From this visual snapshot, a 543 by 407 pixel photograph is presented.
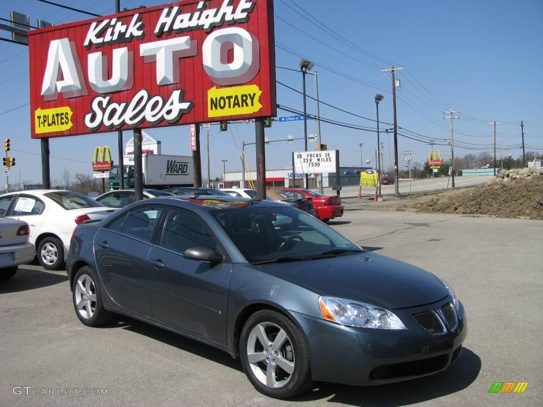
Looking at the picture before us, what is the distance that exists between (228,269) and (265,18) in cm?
879

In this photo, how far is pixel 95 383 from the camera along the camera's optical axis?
163 inches

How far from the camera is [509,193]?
2667 cm

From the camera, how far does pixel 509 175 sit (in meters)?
33.1

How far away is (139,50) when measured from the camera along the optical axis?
12773mm

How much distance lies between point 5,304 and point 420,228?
14240mm

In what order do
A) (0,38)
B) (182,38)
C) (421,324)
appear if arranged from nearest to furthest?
(421,324), (182,38), (0,38)

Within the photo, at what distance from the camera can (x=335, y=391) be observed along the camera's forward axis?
3910mm

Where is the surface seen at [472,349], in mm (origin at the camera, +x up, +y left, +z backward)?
(-1481, -2041, -4859)

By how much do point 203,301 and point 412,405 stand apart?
191cm

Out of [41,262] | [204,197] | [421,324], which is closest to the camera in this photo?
[421,324]

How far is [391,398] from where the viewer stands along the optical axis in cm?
378

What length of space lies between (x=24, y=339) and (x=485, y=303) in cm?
590

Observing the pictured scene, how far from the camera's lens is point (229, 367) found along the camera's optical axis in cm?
447

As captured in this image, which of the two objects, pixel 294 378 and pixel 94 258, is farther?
pixel 94 258

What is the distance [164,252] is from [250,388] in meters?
1.58

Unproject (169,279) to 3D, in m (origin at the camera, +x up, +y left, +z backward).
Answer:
(-0.73, 0.98, -4.59)

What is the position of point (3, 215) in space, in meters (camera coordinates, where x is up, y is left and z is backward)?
(-0.23, 5.24, -9.39)

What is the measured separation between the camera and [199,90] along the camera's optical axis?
40.3ft

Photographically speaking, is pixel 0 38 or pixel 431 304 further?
pixel 0 38

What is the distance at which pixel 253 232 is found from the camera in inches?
182

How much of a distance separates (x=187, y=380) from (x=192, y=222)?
147 cm

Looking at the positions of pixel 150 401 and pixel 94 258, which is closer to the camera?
pixel 150 401
